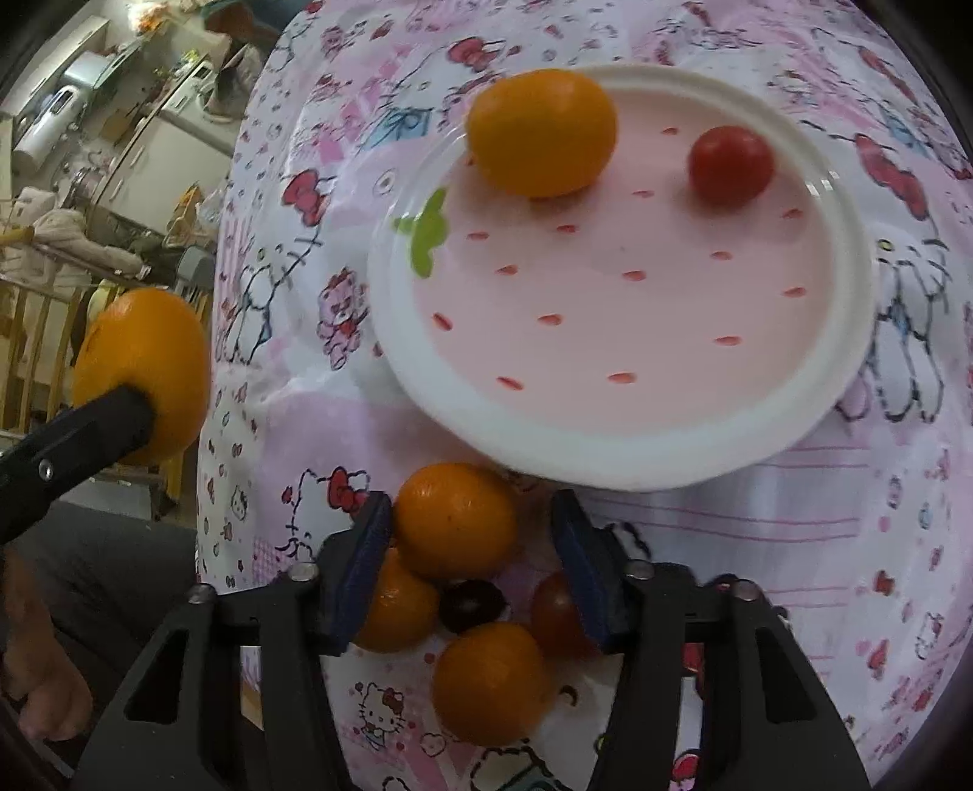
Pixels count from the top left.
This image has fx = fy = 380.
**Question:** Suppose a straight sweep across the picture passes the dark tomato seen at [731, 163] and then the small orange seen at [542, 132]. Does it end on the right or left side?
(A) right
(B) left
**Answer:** B

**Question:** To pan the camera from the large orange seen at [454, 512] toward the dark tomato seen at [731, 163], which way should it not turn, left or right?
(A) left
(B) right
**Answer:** A

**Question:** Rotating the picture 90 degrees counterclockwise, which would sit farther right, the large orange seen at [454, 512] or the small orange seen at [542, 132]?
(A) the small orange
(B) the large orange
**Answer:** B

